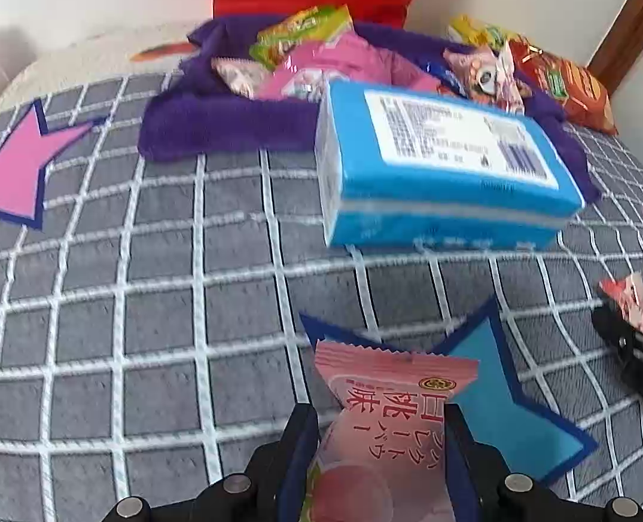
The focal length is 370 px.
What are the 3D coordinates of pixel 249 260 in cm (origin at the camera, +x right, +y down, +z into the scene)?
(-3.7, -0.1, 18.8)

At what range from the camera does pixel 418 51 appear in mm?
366

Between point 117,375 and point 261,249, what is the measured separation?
0.318ft

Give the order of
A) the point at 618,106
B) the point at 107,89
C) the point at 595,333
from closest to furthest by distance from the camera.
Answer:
1. the point at 595,333
2. the point at 107,89
3. the point at 618,106

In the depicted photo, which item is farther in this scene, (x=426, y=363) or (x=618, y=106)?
(x=618, y=106)

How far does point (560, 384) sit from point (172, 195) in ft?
0.825

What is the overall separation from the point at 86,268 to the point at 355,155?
153 mm

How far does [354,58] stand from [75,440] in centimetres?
27.3

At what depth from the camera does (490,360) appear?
0.564 ft

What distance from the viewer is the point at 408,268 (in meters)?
0.197

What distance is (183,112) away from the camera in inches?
8.28

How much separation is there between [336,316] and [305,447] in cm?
8.9

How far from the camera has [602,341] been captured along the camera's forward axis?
0.614 feet

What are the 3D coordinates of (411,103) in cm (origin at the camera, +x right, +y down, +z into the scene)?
(4.9, -9.4, 19.7)

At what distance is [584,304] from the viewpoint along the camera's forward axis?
0.206 m

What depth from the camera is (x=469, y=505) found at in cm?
6.3

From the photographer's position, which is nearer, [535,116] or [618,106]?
[535,116]

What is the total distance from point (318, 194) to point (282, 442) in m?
0.162

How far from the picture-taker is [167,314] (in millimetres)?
165

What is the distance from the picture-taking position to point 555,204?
0.607ft

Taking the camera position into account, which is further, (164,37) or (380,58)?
(164,37)

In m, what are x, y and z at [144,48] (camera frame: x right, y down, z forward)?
(-0.215, -0.256, 0.344)

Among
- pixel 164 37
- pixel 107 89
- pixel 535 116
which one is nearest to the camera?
pixel 107 89
